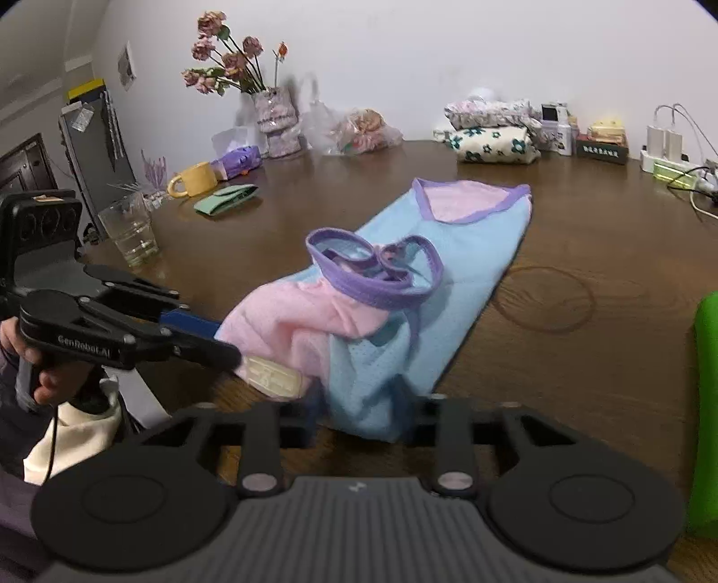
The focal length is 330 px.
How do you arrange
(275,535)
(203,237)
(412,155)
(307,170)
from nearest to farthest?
(275,535), (203,237), (412,155), (307,170)

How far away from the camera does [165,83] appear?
1.404 meters

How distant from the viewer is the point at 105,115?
2.117m

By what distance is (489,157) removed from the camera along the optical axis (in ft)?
1.579

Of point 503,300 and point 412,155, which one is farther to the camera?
point 412,155

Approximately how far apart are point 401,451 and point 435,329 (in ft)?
0.262

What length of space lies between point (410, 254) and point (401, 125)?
0.717m

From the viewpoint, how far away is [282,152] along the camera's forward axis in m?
1.003

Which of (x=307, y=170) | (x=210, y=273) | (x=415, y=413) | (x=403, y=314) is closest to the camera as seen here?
(x=415, y=413)

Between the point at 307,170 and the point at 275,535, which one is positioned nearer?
the point at 275,535

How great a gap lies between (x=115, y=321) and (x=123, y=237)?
15.29 inches

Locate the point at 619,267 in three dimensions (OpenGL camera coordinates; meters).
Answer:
(0.216, 0.030, -0.216)

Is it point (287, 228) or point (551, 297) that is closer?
point (551, 297)

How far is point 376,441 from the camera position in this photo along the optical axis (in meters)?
0.148

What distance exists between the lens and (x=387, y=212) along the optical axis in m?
0.363

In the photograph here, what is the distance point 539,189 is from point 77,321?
487mm

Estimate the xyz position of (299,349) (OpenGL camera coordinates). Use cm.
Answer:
(-3.2, -2.5, -17.9)

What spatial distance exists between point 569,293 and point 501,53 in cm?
65.9

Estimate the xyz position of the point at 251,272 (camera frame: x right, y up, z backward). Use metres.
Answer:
(-0.110, 0.032, -0.331)

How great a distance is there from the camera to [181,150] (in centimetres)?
168.2

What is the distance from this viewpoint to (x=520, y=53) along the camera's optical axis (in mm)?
510

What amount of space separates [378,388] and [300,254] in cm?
21.9

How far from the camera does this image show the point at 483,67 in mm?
583
